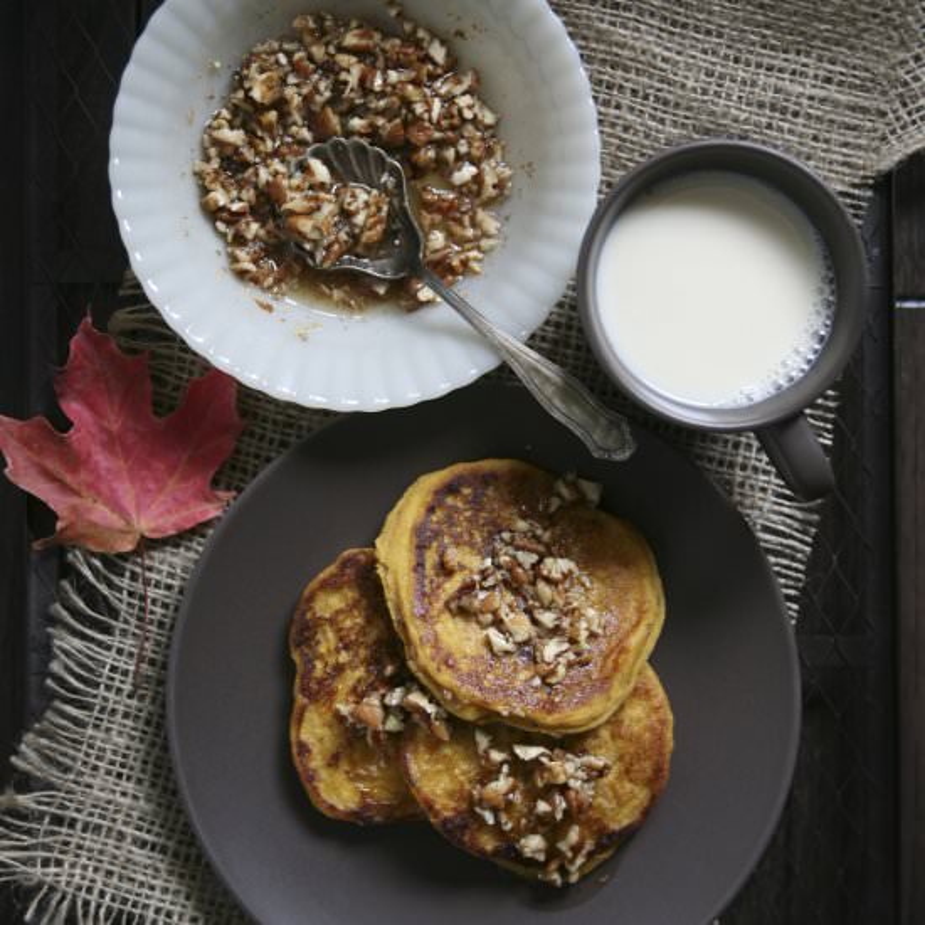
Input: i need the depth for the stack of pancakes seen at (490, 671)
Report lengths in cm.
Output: Approximately 60 cm.
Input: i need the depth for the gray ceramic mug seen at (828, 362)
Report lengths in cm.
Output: Approximately 59 cm.
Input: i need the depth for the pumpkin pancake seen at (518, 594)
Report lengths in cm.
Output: Approximately 61 cm.
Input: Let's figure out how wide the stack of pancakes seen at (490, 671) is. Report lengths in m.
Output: roughly 0.13 m
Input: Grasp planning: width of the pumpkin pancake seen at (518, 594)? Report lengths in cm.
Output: 10 cm or so.
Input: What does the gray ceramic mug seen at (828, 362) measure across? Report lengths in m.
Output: Maybe 0.09 m.
